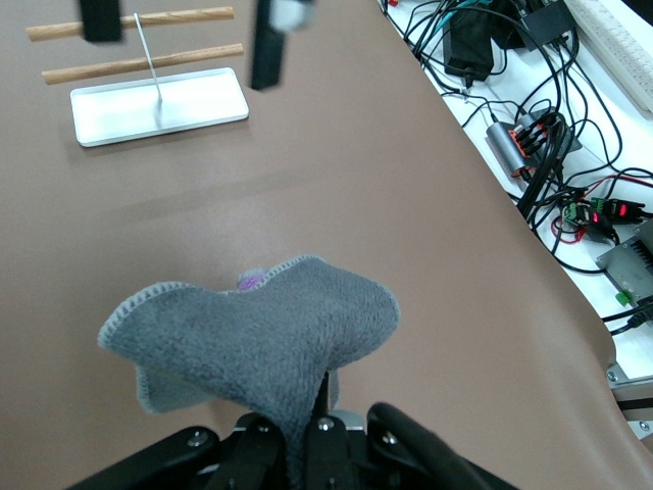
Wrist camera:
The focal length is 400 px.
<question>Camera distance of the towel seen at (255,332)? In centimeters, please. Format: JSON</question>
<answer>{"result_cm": 13.4}</answer>
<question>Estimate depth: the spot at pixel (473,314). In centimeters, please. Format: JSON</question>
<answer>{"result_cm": 48.6}</answer>
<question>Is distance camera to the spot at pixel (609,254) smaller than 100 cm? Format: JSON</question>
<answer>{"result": true}</answer>
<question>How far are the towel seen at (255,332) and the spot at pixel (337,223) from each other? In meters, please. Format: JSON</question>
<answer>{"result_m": 0.401}</answer>
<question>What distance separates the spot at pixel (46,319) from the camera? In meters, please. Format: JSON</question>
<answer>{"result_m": 0.424}</answer>
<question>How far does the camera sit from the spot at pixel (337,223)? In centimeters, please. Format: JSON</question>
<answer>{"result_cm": 52.9}</answer>
